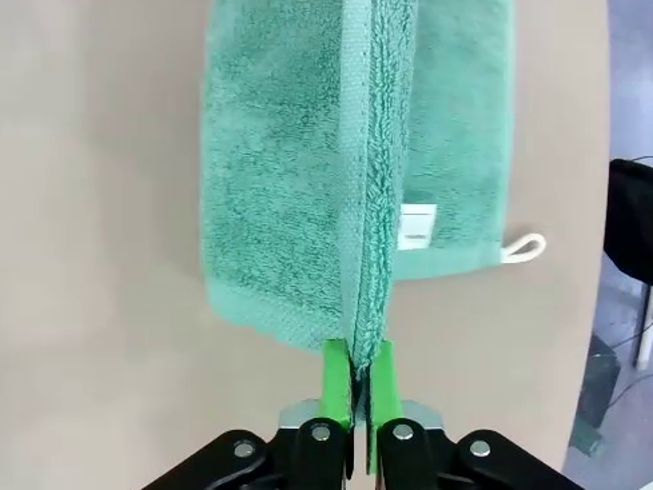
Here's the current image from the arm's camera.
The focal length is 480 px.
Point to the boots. not visible
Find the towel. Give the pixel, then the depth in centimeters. column 354, row 123, 12.7 centimeters
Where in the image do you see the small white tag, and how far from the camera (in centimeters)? column 417, row 224, 27.8 centimeters
